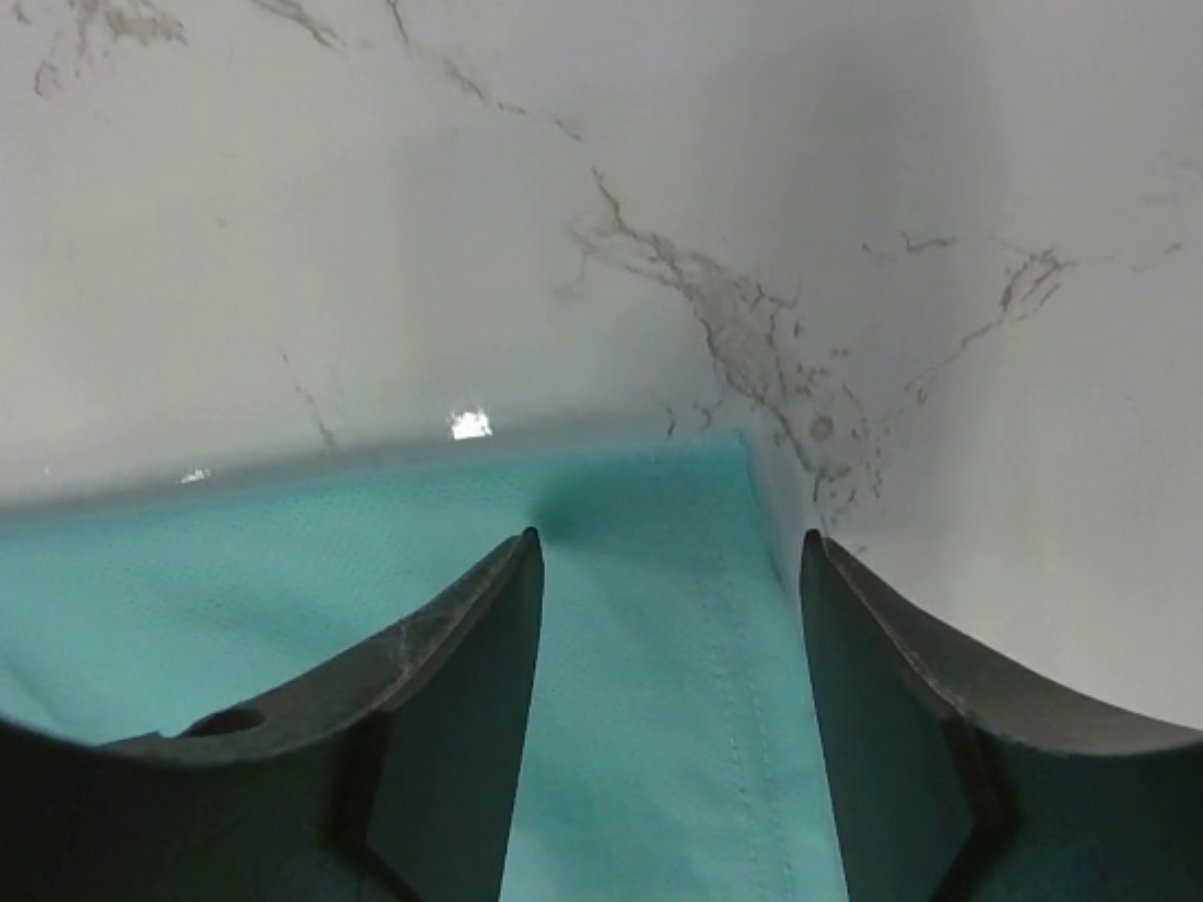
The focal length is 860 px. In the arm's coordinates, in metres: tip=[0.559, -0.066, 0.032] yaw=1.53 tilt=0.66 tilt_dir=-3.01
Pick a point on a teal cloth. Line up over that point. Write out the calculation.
Teal cloth: at (670, 826)
Spot straight below the gripper: (678, 535)
Error right in the image: about -0.003 m
Error up in the image: about -0.066 m
Image right, in the arm's axes = (cos(yaw), sin(yaw)) = (cos(1.53), sin(1.53)) = (0.041, 0.999)
Image up, in the arm's axes = (-sin(yaw), cos(yaw)) = (-0.999, 0.041)
Move = error right * image right + error up * image up = -0.003 * (0.041, 0.999) + (-0.066) * (-0.999, 0.041) = (0.066, -0.006) m
Goal = tip + move = (0.559, -0.066) + (0.066, -0.006) = (0.625, -0.072) m
Distance to move = sqrt(0.066^2 + (-0.006)^2) = 0.066 m
Lined up before moving (within 0.02 m)? 0.066 >= 0.02, so no
